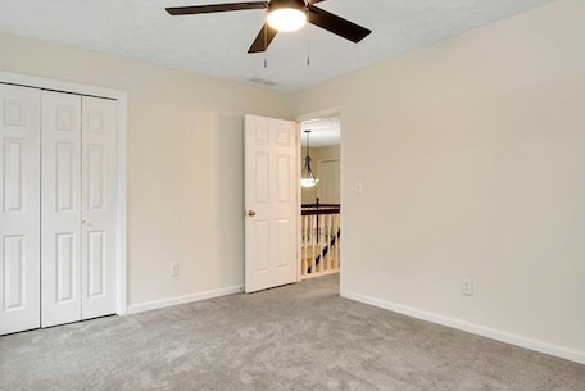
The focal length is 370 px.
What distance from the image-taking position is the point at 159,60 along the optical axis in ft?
11.5

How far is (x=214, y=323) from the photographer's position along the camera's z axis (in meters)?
3.21

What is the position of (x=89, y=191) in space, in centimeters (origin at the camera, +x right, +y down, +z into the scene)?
(-182, -3, 327)

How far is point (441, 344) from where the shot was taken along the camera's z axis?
283 cm

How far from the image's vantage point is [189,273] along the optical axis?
3870 millimetres

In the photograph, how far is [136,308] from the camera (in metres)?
3.50

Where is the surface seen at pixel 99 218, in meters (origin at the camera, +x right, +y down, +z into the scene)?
(-1.76, 0.21, 3.34)

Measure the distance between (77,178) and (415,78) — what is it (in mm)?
3149

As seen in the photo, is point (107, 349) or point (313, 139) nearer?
point (107, 349)

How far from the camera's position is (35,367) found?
2367 mm

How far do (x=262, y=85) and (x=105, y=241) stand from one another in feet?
7.93

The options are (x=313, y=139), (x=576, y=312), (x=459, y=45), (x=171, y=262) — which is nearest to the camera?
(x=576, y=312)

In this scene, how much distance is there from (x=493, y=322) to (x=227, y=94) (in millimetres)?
3353

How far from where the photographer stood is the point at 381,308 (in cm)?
371

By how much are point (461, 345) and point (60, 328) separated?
3.18 metres

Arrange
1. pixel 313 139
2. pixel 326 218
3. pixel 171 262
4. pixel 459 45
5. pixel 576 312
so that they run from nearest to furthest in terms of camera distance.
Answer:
pixel 576 312 < pixel 459 45 < pixel 171 262 < pixel 326 218 < pixel 313 139

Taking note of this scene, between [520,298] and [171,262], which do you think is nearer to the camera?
[520,298]

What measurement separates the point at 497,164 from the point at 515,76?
26.0 inches

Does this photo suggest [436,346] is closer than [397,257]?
Yes

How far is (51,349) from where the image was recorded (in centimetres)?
265

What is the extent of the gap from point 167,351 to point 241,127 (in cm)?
254

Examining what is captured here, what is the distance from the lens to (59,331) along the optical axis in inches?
118

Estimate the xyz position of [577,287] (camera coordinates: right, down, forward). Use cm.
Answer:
(190, 62, 257)
